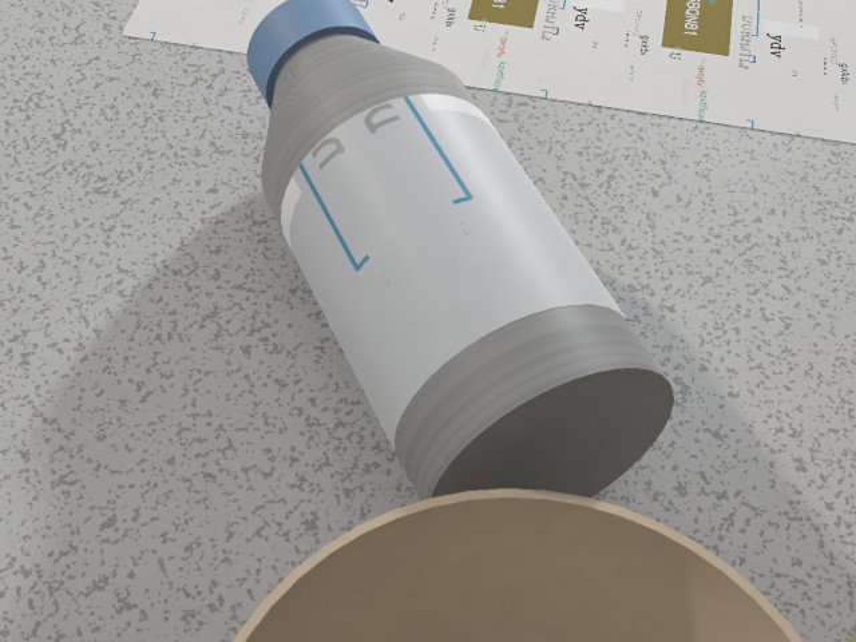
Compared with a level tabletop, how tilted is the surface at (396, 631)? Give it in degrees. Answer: 65
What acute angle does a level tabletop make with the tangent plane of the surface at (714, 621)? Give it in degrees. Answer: 70
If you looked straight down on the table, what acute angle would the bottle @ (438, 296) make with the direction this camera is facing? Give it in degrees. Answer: 26
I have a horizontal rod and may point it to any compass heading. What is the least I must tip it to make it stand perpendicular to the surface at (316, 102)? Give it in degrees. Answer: 59
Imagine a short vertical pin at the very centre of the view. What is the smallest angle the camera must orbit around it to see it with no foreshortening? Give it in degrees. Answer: 53
